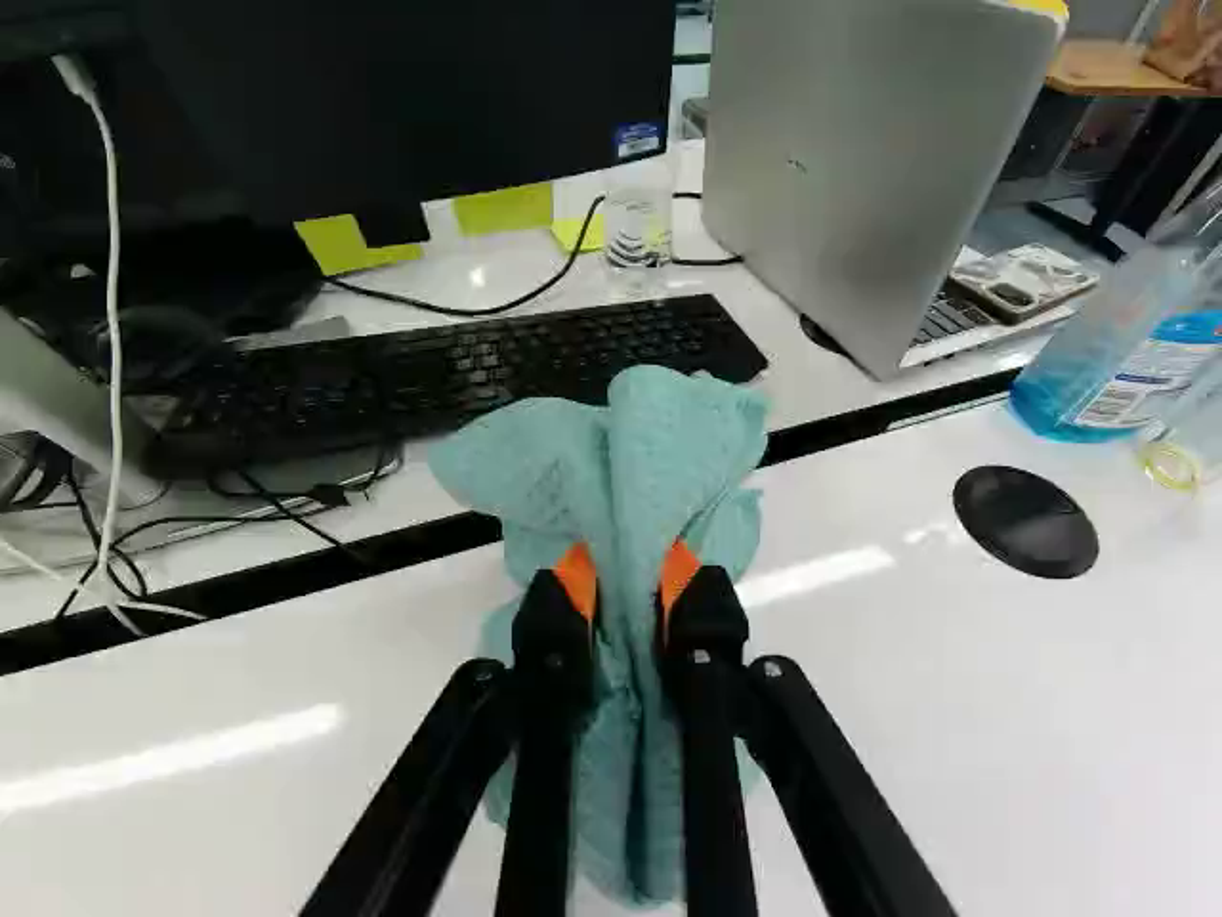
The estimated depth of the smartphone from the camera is forty-two centimetres.
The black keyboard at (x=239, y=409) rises four centimetres from the table.
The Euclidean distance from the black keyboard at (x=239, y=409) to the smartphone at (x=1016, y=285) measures sixty-seven centimetres.
